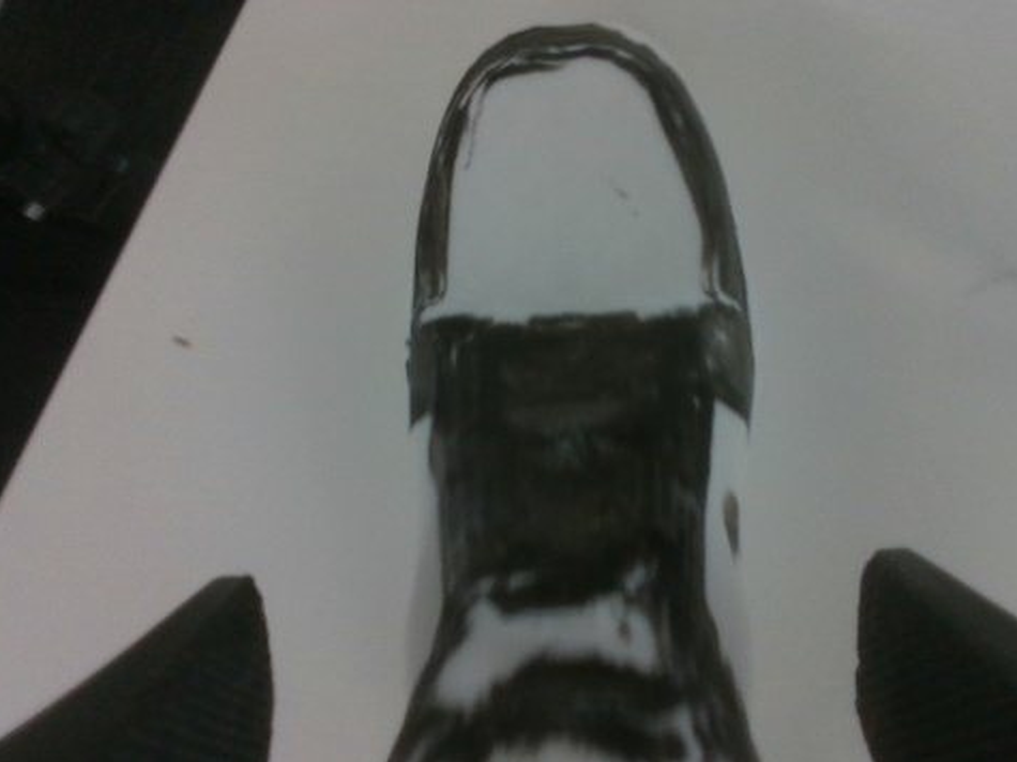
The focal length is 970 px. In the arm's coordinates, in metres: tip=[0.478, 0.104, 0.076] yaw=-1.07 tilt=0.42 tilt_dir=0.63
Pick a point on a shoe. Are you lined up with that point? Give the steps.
Shoe: pixel (574, 429)
Going straight down, the gripper lands at: (582, 623)
Error right in the image ≈ 0.000 m
Error up in the image ≈ 0.024 m
Image right, in the arm's axes = (cos(yaw), sin(yaw)) = (cos(-1.07), sin(-1.07)) = (0.480, -0.877)
Image up, in the arm's axes = (-sin(yaw), cos(yaw)) = (0.877, 0.480)
Move = error right * image right + error up * image up = 0.000 * (0.480, -0.877) + 0.024 * (0.877, 0.480) = (0.021, 0.012) m
Target = tip + move = (0.478, 0.104) + (0.021, 0.012) = (0.499, 0.116) m
Length of the move = sqrt(0.021^2 + 0.012^2) = 0.024 m
Lined up (within 0.02 m)? 0.024 >= 0.02, so no
